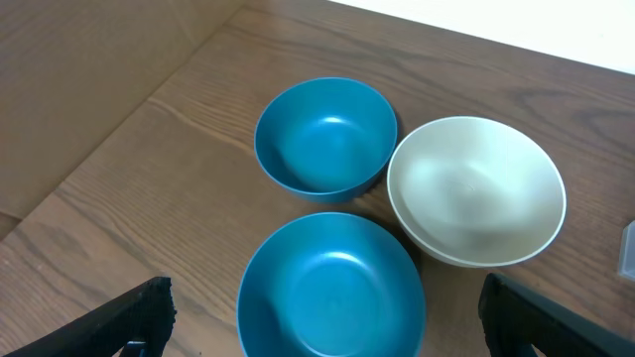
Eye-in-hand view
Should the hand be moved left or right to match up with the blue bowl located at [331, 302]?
From what I can see, right.
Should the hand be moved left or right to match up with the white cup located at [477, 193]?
From what I can see, right.
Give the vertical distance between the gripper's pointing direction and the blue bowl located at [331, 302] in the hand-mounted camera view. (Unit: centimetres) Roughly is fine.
19 centimetres down in the tool frame.
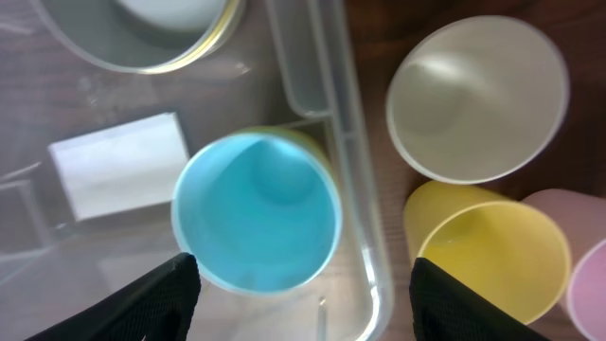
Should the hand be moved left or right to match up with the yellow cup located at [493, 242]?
From what I can see, right.
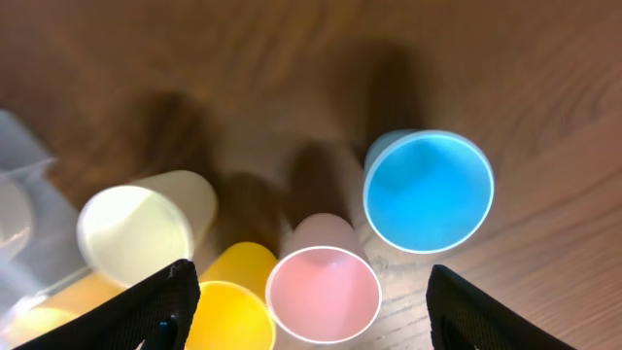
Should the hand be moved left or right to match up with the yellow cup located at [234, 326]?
From what I can see, left.
